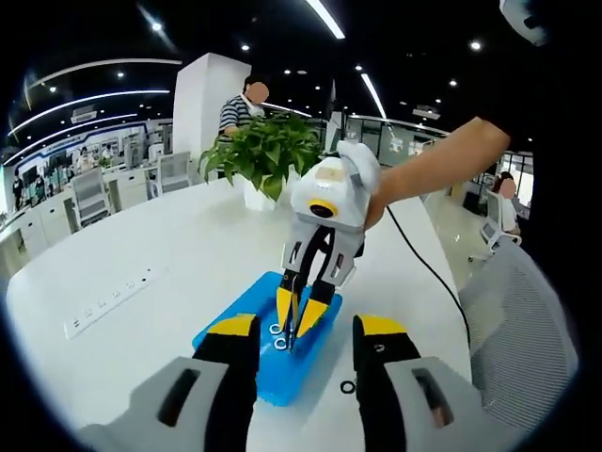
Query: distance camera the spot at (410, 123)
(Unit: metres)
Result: 4.861m
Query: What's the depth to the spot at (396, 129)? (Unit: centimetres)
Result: 509.2cm
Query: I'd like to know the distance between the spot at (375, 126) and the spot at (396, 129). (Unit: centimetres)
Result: 65.8cm
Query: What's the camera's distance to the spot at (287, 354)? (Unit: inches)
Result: 8.5in
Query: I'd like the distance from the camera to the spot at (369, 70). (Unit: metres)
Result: 2.913m
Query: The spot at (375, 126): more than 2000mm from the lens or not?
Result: yes
